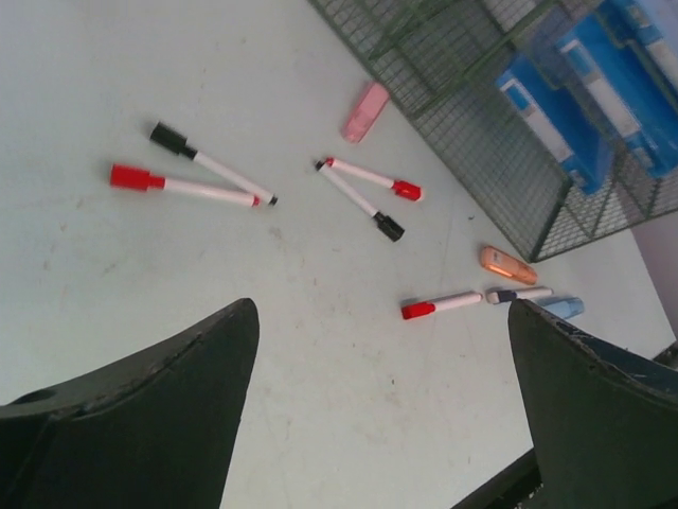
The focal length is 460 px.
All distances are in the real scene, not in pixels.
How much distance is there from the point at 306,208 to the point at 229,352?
0.941 feet

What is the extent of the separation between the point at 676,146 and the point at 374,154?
0.279 metres

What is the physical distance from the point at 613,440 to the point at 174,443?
0.278 feet

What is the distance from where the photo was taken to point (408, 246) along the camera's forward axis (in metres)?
0.449

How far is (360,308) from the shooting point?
1.316 feet

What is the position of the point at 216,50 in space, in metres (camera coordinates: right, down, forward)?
(-0.106, -0.179, 0.412)

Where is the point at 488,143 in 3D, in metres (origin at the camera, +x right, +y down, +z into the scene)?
(0.193, -0.142, 0.568)

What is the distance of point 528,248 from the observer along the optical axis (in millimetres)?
541

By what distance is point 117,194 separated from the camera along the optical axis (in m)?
0.334

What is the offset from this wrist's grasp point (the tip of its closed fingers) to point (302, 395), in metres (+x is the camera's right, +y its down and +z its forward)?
(-0.041, 0.089, 0.203)

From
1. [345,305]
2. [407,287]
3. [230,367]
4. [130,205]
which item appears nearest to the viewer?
[230,367]

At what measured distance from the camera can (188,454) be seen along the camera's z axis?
0.335 feet

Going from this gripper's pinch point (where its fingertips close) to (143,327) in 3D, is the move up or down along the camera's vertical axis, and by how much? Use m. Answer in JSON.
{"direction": "down", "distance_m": 0.030}

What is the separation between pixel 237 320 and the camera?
0.134 m

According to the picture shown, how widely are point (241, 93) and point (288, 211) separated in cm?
11.4

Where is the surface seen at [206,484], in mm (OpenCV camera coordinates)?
(-31, 55, 112)

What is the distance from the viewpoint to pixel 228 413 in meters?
0.126

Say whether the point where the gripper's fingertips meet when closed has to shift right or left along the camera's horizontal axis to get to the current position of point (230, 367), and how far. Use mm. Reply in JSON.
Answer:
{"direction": "left", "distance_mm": 43}

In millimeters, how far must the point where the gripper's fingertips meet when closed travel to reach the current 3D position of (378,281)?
271

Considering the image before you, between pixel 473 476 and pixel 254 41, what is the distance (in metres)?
0.450

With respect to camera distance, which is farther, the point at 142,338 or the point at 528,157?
the point at 528,157

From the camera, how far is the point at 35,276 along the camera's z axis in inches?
11.66

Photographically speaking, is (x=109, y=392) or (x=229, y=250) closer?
(x=109, y=392)

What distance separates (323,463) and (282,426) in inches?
1.72

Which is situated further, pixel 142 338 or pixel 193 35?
pixel 193 35

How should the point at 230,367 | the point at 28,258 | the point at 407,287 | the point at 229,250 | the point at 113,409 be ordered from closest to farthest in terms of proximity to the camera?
the point at 113,409
the point at 230,367
the point at 28,258
the point at 229,250
the point at 407,287

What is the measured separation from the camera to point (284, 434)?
337 mm
